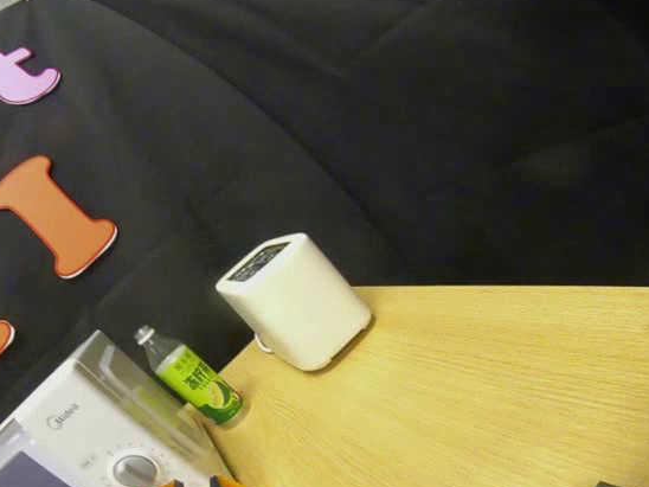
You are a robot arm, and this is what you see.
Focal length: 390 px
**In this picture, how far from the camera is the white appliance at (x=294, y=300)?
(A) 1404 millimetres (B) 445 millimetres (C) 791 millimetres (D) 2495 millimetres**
(B)

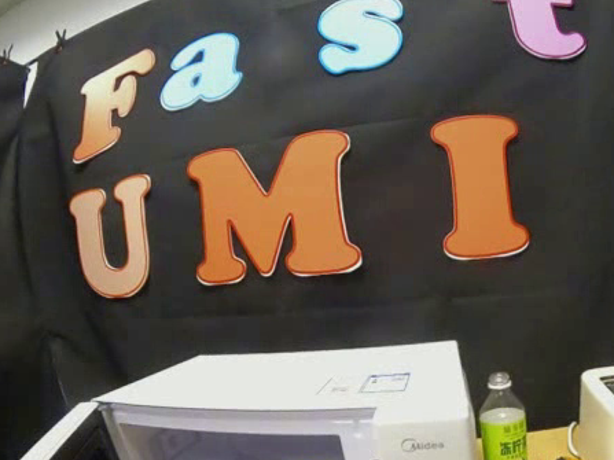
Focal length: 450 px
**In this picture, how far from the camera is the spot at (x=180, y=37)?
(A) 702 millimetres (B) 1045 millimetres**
(B)

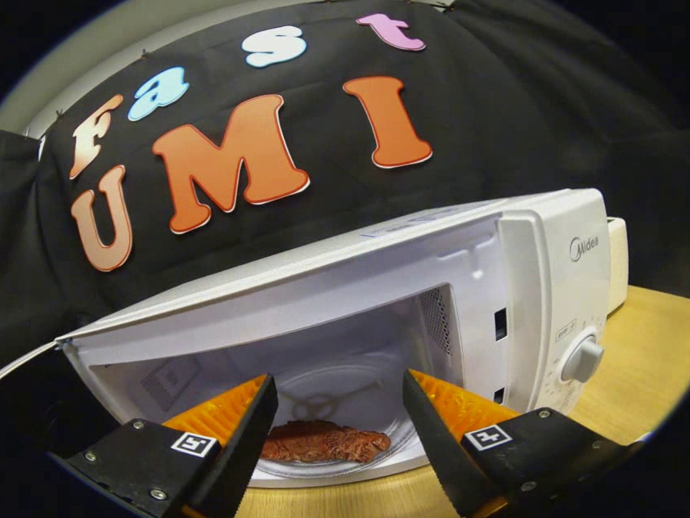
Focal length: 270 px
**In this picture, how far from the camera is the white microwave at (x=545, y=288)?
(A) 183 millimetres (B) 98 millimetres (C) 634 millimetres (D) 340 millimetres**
(B)

